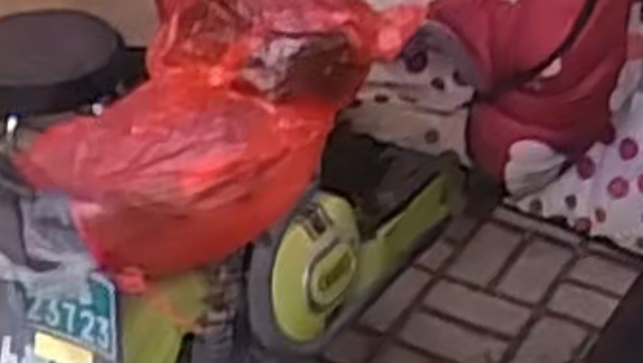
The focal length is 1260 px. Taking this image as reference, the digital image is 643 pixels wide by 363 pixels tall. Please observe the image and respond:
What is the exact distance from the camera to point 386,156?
193.9 centimetres

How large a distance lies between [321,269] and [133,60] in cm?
104.2

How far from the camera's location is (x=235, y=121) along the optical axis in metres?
1.423

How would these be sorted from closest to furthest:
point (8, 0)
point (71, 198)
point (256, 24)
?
point (71, 198)
point (256, 24)
point (8, 0)

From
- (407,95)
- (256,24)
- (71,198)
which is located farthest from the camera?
(407,95)

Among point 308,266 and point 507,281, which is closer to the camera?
point 308,266

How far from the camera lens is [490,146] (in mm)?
1861

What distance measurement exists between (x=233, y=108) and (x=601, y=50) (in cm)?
59.3

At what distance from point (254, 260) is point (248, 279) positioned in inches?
0.98

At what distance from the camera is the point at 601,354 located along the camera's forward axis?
3.267 feet

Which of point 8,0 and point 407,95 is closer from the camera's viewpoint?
point 407,95

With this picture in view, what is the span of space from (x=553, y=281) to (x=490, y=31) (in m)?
0.535

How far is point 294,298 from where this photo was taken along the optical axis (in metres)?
1.577

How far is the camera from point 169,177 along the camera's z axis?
1335 mm

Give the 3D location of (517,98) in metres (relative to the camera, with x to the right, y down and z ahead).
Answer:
(0.276, -0.116, 1.775)

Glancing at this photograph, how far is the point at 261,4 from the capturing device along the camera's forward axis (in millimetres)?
1476

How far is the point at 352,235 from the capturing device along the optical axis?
167.8 centimetres

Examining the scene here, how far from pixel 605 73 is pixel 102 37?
108.4 centimetres

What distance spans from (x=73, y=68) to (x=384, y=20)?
1037 millimetres

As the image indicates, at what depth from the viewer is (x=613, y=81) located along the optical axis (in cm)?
180.4

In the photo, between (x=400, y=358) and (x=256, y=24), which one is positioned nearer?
(x=256, y=24)

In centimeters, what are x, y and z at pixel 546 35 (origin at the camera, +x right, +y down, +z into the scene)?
(31.0, -20.1, 173.9)

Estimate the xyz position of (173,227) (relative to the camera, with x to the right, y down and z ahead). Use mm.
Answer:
(-157, 49, 1340)
